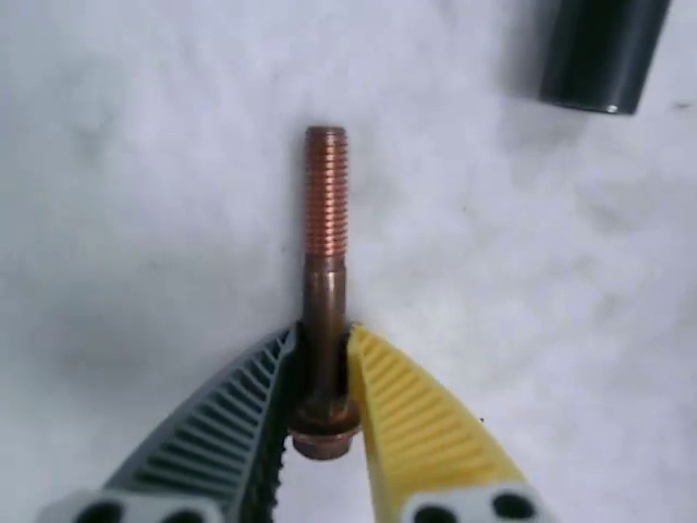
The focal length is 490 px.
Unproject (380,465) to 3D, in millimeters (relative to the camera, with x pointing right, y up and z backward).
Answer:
(5, -36, -88)

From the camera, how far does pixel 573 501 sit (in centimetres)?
13.7

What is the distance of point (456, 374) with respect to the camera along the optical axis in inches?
4.88

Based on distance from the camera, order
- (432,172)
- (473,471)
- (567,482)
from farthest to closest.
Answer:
(567,482) → (432,172) → (473,471)

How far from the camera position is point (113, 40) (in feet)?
0.328

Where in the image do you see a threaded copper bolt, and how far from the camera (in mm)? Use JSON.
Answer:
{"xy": [325, 218], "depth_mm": 103}

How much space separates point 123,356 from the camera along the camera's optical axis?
12.4 cm

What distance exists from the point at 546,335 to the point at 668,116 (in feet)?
0.179

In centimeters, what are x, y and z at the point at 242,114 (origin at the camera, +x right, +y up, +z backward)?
(-2.3, 3.1, -10.4)

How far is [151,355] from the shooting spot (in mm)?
124

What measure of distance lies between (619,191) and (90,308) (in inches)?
4.94

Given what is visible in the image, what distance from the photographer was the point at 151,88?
0.103m

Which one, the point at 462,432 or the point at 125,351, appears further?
the point at 125,351

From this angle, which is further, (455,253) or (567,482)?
(567,482)

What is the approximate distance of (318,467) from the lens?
135mm

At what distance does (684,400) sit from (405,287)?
0.078 metres

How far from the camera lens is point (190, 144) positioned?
0.106m

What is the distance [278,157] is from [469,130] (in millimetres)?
41
